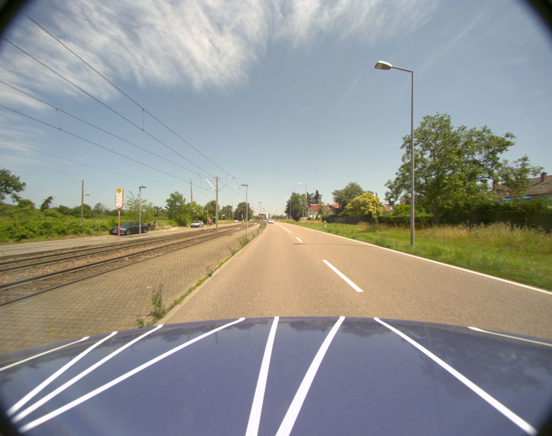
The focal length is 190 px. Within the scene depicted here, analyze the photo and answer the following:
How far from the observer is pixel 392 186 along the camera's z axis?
768 inches

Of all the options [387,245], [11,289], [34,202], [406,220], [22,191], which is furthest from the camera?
[22,191]

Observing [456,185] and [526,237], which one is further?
[456,185]

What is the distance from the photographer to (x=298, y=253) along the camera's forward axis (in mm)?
9186

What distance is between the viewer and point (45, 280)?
5.54 meters

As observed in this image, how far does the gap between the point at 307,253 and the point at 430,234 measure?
8857 mm

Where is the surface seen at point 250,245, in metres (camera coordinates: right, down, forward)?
(-1.70, 1.62, 12.19)

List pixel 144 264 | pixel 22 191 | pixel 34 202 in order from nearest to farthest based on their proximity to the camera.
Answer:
pixel 144 264
pixel 34 202
pixel 22 191

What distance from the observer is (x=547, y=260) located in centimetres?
654

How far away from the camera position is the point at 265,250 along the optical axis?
10131mm

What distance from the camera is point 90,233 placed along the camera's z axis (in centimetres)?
1921

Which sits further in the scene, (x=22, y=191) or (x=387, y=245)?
(x=22, y=191)

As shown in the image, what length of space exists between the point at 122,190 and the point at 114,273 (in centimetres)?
1125

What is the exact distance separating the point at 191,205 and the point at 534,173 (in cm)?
4476

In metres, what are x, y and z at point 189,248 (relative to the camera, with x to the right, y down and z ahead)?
(-5.16, 1.67, 11.41)

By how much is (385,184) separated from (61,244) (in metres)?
28.5

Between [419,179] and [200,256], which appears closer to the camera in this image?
[200,256]

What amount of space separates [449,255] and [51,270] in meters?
15.1

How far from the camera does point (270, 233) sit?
22562mm

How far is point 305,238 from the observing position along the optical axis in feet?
50.4

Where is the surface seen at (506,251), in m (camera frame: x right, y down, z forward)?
(9.30, 1.26, 7.86)

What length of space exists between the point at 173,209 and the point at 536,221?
1818 inches

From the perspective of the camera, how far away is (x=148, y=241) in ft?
50.4
